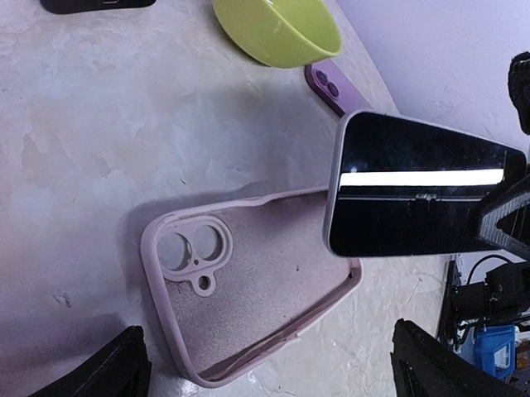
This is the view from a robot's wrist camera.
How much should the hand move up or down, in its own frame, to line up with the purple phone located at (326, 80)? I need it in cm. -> up by 7.4cm
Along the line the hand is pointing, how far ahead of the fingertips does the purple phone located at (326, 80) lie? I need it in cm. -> 22.1cm
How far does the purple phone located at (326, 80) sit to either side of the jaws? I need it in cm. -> right by 5.8cm
